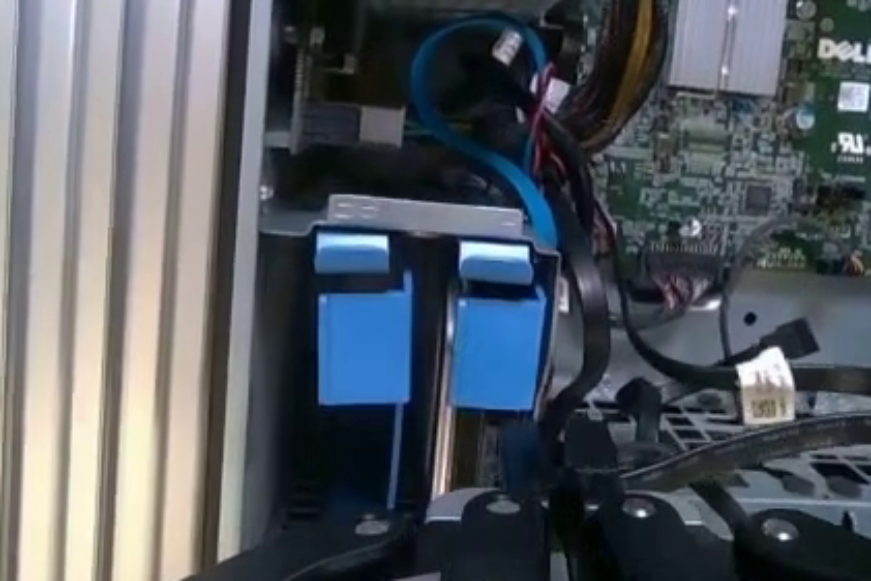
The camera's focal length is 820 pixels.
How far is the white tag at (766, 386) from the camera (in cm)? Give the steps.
True size ~ 1.4 cm
Opposite edges: (739, 389), (792, 384)
Apparent size = sqrt((792 - 739)**2 + (389 - 384)**2) = 53 px
Depth = focal length * true size / apparent size = 820 * 1.4 / 53 = 21.7 cm
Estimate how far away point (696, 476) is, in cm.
18.4
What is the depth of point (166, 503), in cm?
34.4
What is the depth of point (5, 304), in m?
0.33
